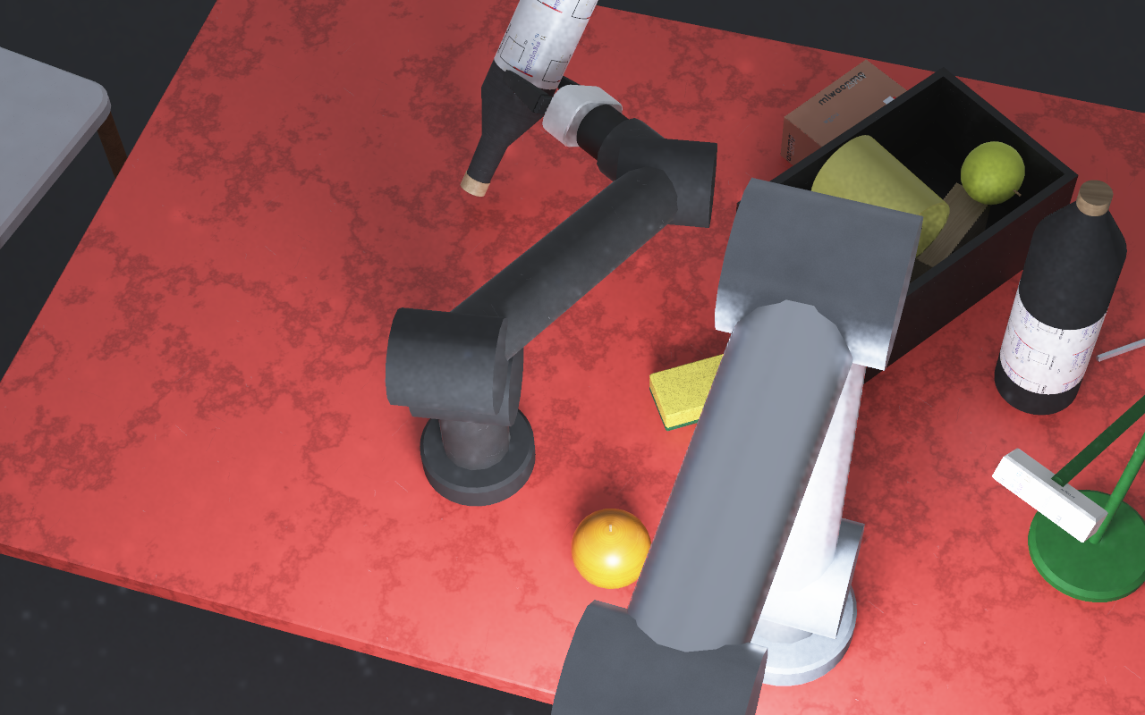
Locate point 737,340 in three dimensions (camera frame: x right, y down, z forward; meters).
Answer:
(0.109, -0.011, 1.217)

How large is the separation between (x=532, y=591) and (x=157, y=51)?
184.6 cm

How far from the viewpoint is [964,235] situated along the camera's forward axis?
77.04 inches

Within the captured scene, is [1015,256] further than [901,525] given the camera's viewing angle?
Yes

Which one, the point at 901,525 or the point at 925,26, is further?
the point at 925,26

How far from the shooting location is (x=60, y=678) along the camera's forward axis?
2.639 metres

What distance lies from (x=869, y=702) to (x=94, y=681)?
132.8cm

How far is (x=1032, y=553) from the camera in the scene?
5.914 ft

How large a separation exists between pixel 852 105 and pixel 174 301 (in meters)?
0.785

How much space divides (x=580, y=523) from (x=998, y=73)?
1.744 m

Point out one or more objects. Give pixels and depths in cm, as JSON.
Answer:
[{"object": "bottle", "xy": [536, 61], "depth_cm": 196.1}]

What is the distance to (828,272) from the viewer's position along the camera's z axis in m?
1.193

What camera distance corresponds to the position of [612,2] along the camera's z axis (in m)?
3.355

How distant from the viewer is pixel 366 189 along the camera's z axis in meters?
2.106

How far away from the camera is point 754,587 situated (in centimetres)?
117.5

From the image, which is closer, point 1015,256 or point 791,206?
point 791,206

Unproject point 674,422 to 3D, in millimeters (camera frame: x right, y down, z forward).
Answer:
(105, 67, 1899)

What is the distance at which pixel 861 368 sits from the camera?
1317mm
